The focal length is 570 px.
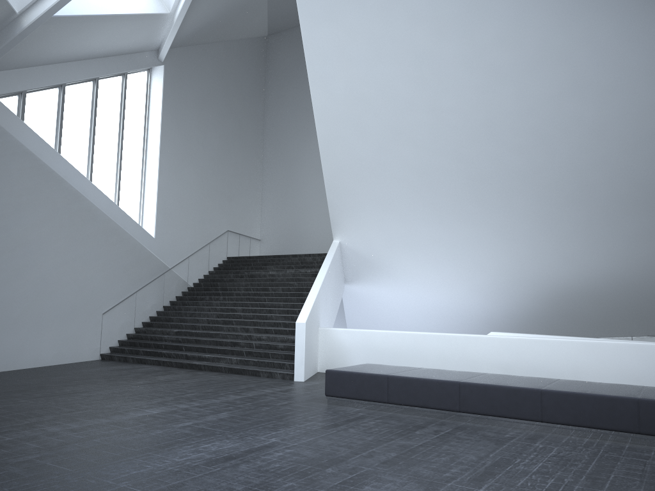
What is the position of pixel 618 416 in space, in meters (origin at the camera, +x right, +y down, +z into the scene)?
(3.66, 2.15, 7.12)

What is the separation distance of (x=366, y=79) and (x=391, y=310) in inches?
360

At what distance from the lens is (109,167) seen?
17.2 meters

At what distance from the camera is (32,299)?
13556 mm

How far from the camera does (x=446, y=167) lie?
1340 centimetres

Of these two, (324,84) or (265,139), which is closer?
(324,84)

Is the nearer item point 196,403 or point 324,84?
point 196,403

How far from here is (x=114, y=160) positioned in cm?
1747

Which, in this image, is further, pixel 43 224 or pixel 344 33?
pixel 43 224

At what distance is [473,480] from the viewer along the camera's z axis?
5.39 metres

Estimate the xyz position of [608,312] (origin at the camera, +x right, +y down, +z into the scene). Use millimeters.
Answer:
(6937, 1665, 13998)

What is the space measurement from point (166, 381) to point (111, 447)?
556cm

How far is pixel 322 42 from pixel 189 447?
9387 millimetres

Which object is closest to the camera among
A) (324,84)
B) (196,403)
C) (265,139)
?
(196,403)

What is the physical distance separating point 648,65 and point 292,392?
833 cm

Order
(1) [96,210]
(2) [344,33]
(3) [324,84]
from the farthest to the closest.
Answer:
(1) [96,210] → (3) [324,84] → (2) [344,33]

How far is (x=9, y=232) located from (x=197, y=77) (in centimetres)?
1051

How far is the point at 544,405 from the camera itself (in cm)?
760

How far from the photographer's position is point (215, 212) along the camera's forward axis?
2243 cm

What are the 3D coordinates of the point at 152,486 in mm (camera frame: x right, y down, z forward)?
(-1538, 2122, 4986)

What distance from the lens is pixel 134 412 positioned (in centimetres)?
837

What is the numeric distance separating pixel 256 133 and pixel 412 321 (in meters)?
12.2

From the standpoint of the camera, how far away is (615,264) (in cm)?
1277
